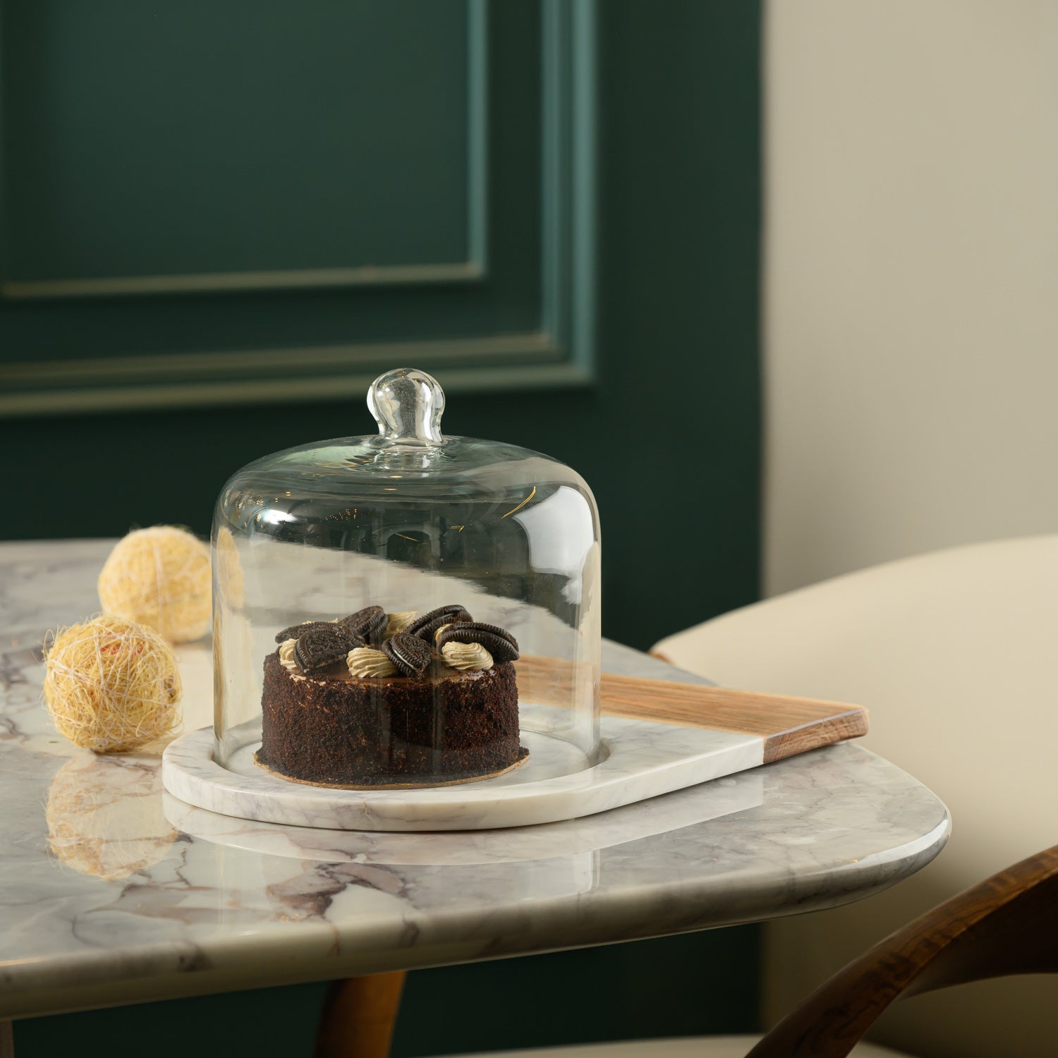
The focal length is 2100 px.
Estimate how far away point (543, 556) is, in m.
1.18
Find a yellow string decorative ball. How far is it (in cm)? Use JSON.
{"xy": [112, 685], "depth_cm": 117.2}
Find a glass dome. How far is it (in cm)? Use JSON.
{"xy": [406, 606], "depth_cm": 120.2}
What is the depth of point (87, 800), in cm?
110.6
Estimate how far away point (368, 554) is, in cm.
115.8
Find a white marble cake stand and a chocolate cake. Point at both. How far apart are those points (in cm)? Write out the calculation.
White marble cake stand: at (475, 801), depth ~ 103.8 cm
Chocolate cake: at (391, 702), depth ~ 108.2 cm
Difference in the image plane ~ 6.3 cm
Depth difference = 108.2 - 103.8 = 4.4 cm
Distance = sqrt(difference in the image plane**2 + depth difference**2) = sqrt(6.3**2 + 4.4**2) = 7.7 cm
